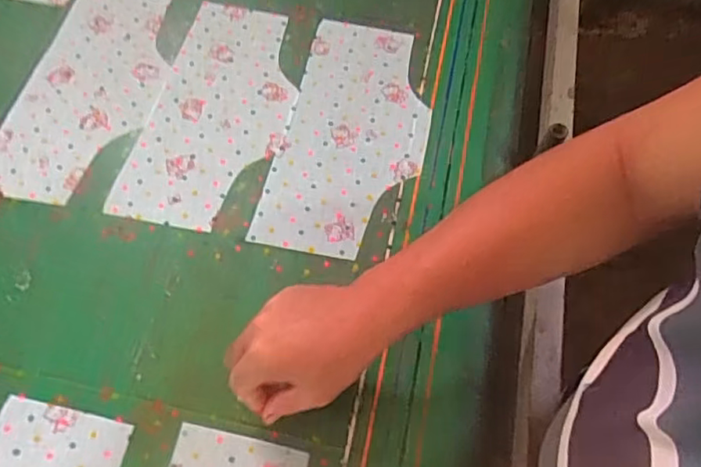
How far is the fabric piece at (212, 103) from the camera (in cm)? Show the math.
Edge pixels: (271, 14), (167, 225)
Physical size ~ 28.0 cm
Size in the image = sqrt((271 - 167)**2 + (225 - 14)**2) = 235 px
Focal length ~ 580 px
Distance = focal length * physical size / size in the image = 580 * 28.0 / 235 = 69.1 cm
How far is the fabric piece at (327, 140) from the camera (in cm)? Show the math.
Edge pixels: (391, 29), (314, 254)
Physical size ~ 27.6 cm
Size in the image = sqrt((391 - 314)**2 + (254 - 29)**2) = 238 px
Distance = focal length * physical size / size in the image = 580 * 27.6 / 238 = 67.3 cm
